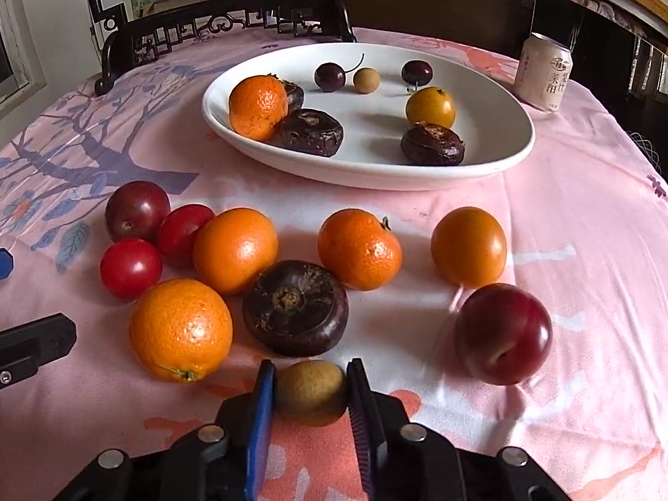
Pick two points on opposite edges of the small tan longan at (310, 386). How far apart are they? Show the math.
Real span ≈ 2.3 cm
Edge pixels: (310, 360), (310, 426)
Span in the image = 426 - 360 = 66 px
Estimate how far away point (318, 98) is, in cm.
26.3
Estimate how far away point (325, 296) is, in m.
0.13
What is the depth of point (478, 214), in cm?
13.6
